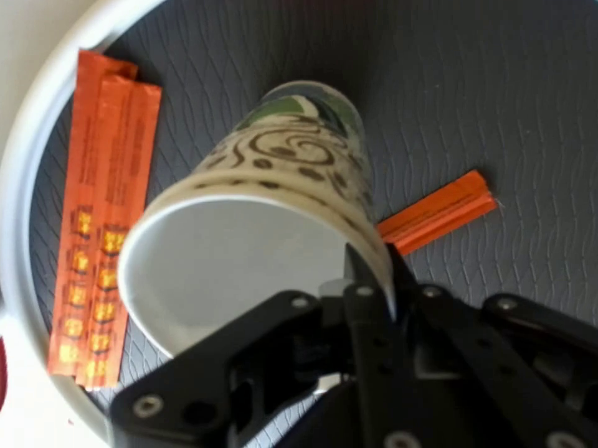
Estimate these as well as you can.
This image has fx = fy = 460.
- is the point at (45, 20) closer than 40 cm to the camera
- yes
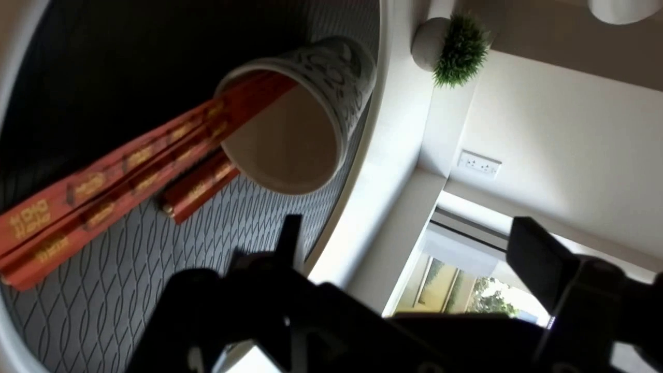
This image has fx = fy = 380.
- is the point at (312, 256) closer than 30 cm to the camera
- no
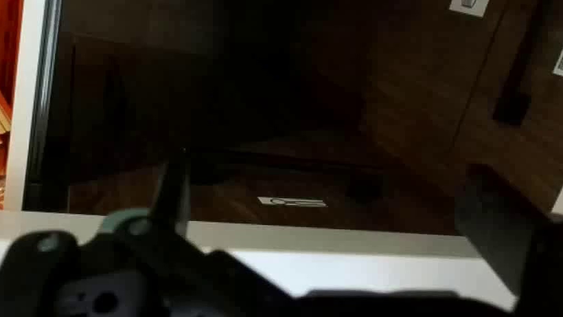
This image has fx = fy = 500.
- is the point at (152, 267) closer than 8 cm to the camera
- no
